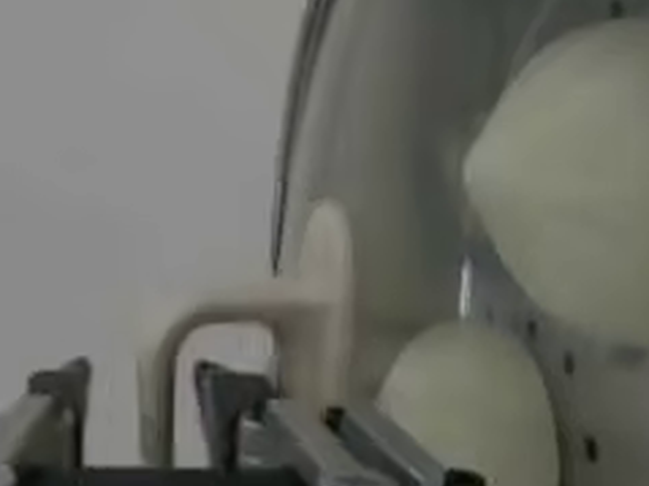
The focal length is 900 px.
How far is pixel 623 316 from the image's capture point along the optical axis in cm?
21.0

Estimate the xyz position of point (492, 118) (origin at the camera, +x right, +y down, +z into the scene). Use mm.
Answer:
(38, -30, 223)

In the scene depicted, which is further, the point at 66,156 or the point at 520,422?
the point at 66,156

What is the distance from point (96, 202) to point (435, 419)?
0.26 meters

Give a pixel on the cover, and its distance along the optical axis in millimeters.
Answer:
(433, 69), 287 millimeters

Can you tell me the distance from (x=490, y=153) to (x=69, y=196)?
30.5 cm

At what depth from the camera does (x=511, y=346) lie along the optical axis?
28.6 cm

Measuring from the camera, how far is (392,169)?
0.31m

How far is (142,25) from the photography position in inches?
18.50

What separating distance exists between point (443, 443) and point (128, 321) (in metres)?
0.25

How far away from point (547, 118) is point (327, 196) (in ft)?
0.37

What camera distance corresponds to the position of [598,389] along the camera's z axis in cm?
27.2

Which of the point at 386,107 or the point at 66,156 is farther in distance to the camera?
the point at 66,156

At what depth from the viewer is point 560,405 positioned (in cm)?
27.8

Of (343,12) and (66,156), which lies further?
(66,156)

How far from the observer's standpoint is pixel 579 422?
0.27 m

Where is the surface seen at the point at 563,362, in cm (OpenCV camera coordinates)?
(6.5, 3.3, 28.0)

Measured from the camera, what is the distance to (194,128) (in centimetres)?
48.4
